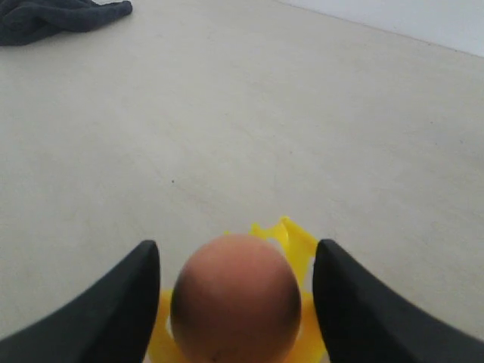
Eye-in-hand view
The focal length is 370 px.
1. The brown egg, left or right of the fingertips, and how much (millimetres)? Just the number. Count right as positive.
-1
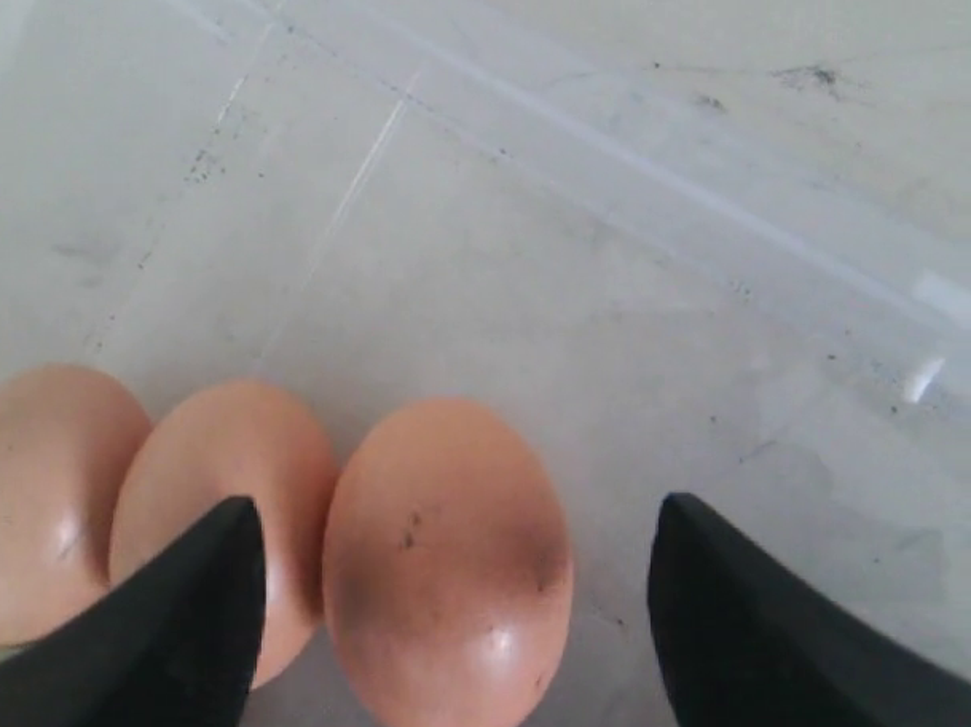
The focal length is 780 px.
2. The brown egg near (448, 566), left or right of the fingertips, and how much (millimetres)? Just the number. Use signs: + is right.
-1
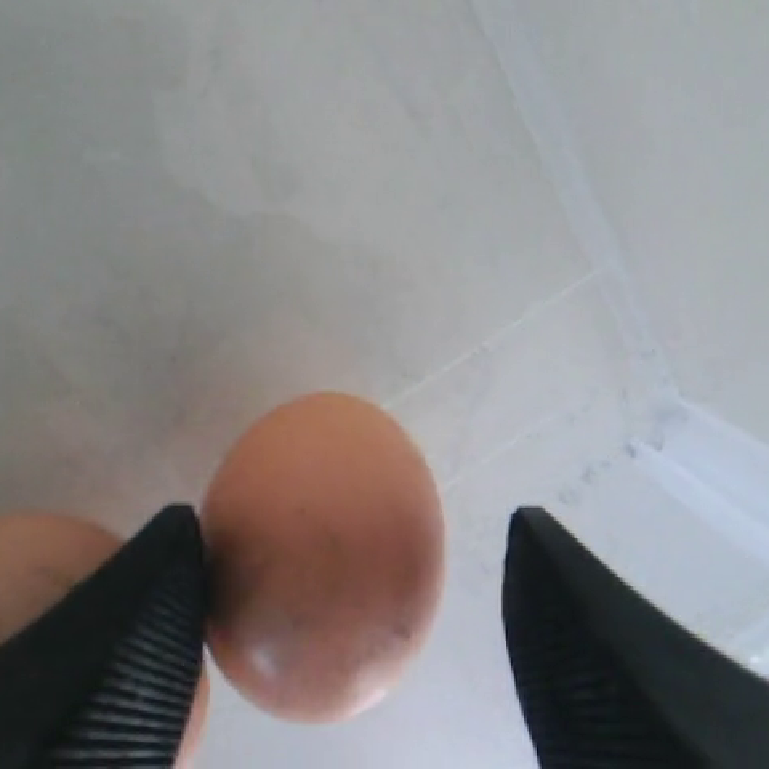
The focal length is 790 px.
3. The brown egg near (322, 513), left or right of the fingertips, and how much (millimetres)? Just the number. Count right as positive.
-5
